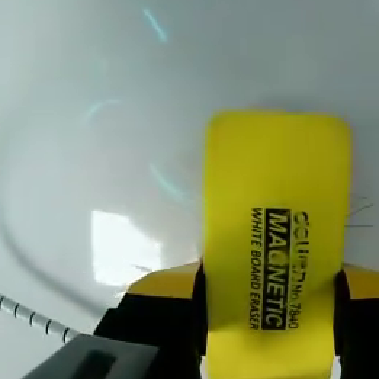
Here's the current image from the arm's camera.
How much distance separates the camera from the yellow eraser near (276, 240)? 0.092 m
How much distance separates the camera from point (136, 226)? 0.139 m
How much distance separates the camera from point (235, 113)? 0.093 m
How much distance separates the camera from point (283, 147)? 0.090 m
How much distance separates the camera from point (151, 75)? 0.134 m
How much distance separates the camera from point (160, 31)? 0.133 m
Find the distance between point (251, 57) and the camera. 0.122 m
